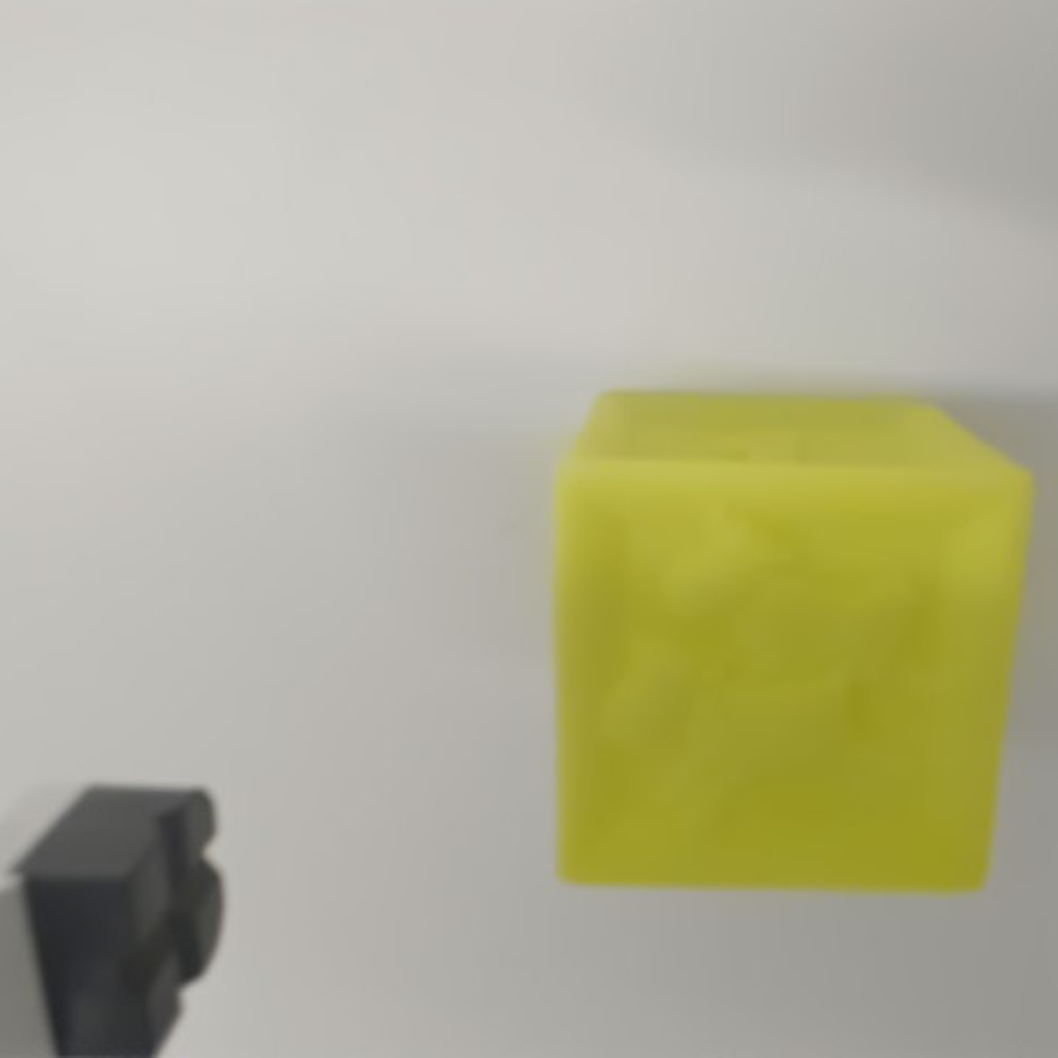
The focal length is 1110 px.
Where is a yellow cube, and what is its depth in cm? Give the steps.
Pixel: (792, 571)
Endpoints: (558, 637), (1012, 645)
Span in pixels = sqrt((1012 - 558)**2 + (645 - 637)**2) = 454 px
Physical span ~ 5.4 cm
Distance = focal length * physical span / span in pixels = 1110 * 5.4 / 454 = 13.2 cm
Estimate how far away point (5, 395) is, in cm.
17.5
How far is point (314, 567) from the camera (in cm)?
18.3
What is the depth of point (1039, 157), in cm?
16.4
